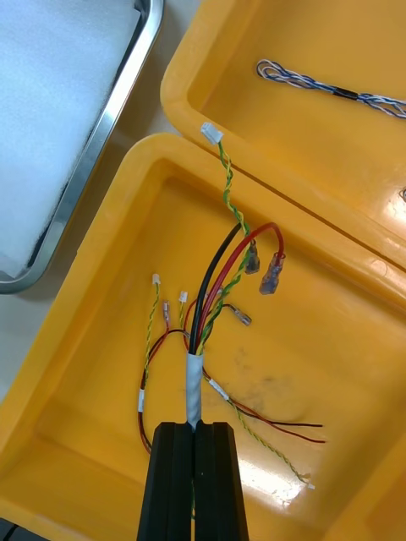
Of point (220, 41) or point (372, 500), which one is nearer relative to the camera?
point (220, 41)

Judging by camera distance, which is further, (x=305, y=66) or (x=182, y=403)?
(x=182, y=403)

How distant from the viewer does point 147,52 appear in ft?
0.718

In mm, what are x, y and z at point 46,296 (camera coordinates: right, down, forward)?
(-128, 22, 285)

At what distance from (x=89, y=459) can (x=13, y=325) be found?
14.4 centimetres

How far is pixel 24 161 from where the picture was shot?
0.257 m

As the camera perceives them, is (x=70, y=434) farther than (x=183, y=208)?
Yes

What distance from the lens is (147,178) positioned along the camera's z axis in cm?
20.6

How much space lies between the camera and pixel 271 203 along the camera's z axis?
7.98 inches

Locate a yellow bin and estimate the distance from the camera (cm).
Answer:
(75, 355), 29.1 cm

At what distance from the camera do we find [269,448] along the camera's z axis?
306 millimetres

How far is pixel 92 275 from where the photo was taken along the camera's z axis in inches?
8.39

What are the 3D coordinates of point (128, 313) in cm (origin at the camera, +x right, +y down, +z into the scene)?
(-5.6, 3.6, 28.2)

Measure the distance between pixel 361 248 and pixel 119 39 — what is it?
0.223 meters

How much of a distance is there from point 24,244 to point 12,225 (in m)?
0.018

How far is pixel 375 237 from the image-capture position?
0.207 meters

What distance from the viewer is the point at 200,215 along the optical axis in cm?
26.7

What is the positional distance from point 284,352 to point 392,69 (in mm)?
234
